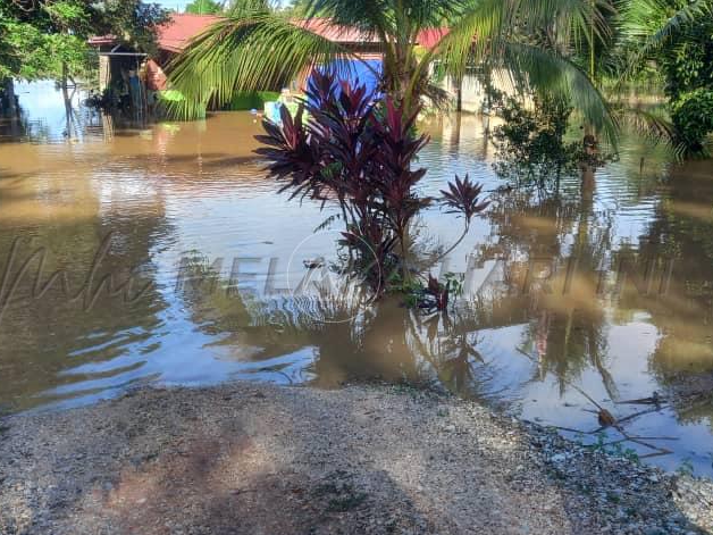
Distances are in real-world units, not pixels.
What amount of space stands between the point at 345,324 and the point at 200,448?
9.35 ft

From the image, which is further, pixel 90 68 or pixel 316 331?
pixel 90 68

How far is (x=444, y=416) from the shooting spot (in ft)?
15.8

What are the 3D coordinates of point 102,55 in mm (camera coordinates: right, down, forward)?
(-9223, -7717, 25000)

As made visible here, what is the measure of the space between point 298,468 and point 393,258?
380cm

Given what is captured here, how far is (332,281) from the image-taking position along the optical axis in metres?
8.19

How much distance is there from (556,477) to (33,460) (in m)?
3.02

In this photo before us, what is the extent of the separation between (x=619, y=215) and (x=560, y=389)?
6.73 m

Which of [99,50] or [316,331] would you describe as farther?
[99,50]

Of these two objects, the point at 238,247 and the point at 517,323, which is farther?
the point at 238,247

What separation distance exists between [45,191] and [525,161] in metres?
8.78

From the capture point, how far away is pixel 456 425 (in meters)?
4.69

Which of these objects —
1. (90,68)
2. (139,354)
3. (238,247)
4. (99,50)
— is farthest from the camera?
(90,68)

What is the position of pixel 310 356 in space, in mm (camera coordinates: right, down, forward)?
(-408, 773, 6193)

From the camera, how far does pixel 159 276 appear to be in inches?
324

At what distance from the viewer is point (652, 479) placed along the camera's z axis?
4.01 m

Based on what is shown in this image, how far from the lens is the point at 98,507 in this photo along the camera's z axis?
3637mm

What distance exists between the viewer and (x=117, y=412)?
15.8 feet

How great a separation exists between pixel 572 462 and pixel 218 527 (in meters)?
2.07

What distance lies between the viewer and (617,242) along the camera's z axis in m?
9.85

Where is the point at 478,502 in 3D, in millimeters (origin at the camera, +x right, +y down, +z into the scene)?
(629, 1215, 3714)

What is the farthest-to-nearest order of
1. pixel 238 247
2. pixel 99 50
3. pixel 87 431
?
1. pixel 99 50
2. pixel 238 247
3. pixel 87 431

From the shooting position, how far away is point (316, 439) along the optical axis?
4405 mm
